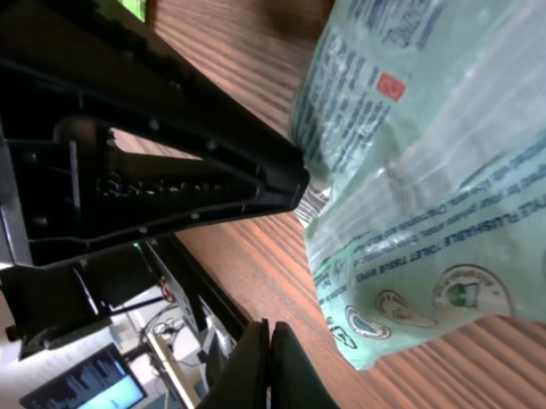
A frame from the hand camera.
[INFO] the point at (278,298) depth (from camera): 9 inches
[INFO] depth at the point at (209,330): 13 inches
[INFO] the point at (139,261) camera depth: 15 inches
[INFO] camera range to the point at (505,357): 4 inches
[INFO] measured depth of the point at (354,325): 4 inches
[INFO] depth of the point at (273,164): 4 inches
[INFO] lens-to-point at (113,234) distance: 4 inches
